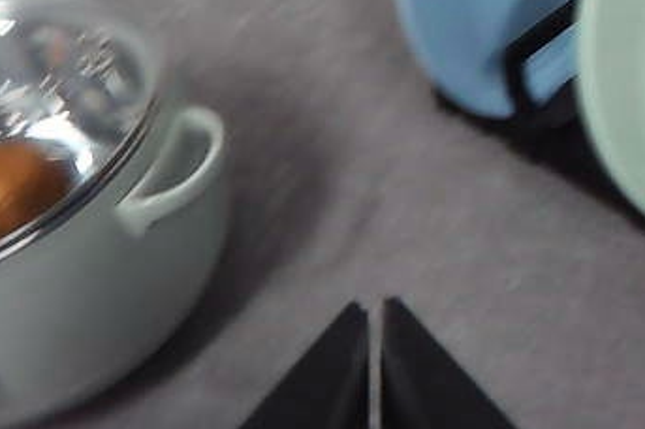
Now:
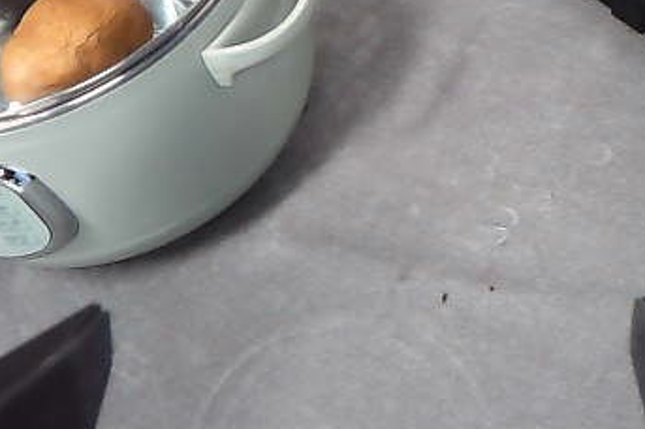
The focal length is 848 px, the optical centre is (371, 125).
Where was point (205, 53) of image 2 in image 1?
[119, 207]
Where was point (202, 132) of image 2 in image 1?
[118, 285]
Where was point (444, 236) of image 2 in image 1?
hidden
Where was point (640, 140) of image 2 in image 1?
[544, 264]
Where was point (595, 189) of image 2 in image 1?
[506, 314]
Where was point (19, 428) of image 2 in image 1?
on the gripper
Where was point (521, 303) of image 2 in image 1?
out of view
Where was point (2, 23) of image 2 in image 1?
out of view
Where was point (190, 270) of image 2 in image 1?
out of view
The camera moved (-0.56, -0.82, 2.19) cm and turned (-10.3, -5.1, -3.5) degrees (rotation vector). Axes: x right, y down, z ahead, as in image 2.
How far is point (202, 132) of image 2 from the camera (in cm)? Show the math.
In image 1: (118, 285)
Lens distortion: small
Corrected for the turn = (118, 285) rotated by (10.3, 5.1, 3.5) degrees = (197, 116)
Disparity in y = 116 − 132 = -16 px
Pixels from centre = 116 − 125 = -9 px
Depth = (focal length × move down − pixels from centre × move ahead) ÷ disparity = (848 × (-0.82) − (-9) × 2.19) ÷ (-16) = (-695.36 − (-19.71)) ÷ (-16) = -675.65 ÷ (-16) = 42.2 cm
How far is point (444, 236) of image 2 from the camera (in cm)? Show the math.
In image 1: hidden, so can't triangulate
Depth by eye ≈ 44.7 cm
